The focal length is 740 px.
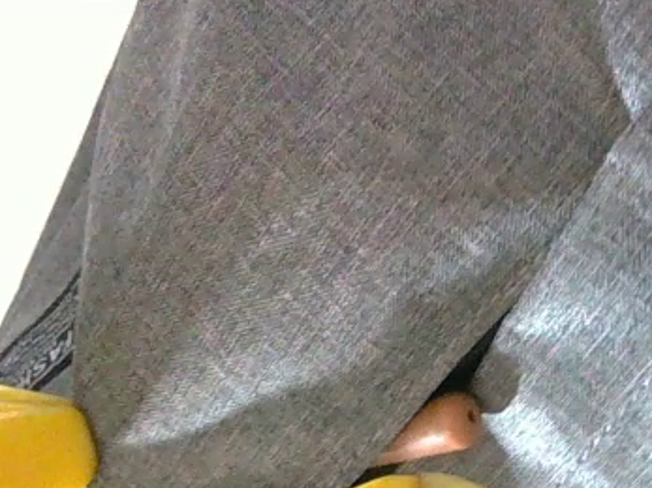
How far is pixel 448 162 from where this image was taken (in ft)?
0.387

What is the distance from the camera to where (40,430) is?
0.139 m

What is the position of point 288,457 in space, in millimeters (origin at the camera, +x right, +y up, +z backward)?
(-6, -38, -131)

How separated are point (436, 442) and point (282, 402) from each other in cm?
2.8

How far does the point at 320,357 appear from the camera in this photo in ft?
0.415

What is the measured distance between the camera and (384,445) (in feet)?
0.409

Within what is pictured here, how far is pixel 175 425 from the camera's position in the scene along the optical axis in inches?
5.57

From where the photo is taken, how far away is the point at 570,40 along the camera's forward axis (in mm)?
111

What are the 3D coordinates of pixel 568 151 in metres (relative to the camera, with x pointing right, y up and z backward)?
(0.037, 0.014, -0.108)

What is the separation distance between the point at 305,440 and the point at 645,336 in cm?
6.1

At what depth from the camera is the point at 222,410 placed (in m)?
0.136

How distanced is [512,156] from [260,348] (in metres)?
0.055

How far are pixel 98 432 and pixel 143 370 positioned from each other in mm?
18

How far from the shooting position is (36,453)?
5.42 inches

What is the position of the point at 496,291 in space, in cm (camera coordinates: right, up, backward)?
(2.7, -0.8, -11.5)

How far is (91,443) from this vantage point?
0.498 feet
